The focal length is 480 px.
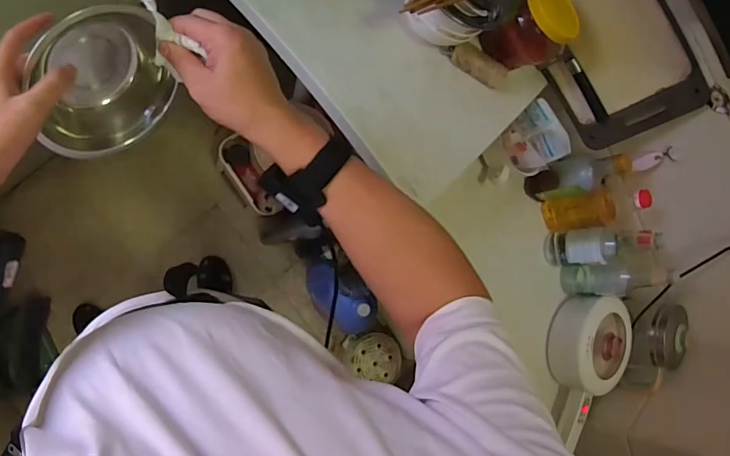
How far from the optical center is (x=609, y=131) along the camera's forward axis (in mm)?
794

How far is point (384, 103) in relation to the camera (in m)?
0.648

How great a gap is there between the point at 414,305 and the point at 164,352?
0.210 meters

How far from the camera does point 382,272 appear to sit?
0.406m

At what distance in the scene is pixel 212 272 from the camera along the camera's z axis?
1294 mm

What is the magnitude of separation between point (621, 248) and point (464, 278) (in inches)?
23.64

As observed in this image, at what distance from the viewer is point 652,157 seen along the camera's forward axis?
2.548ft

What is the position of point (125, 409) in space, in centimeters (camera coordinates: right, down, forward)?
(-15.9, 12.6, 28.3)

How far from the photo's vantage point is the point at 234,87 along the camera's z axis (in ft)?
1.213

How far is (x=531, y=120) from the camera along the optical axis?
2.675 ft

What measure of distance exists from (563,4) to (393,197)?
0.489m

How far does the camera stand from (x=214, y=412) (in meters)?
0.291

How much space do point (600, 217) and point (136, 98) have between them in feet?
2.632

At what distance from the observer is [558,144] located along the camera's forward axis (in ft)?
2.633

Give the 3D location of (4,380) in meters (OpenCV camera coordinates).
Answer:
(-0.937, 0.414, 0.964)

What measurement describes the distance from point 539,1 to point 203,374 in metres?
0.651

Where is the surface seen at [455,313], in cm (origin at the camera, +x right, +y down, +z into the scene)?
(7.7, 6.8, 39.1)
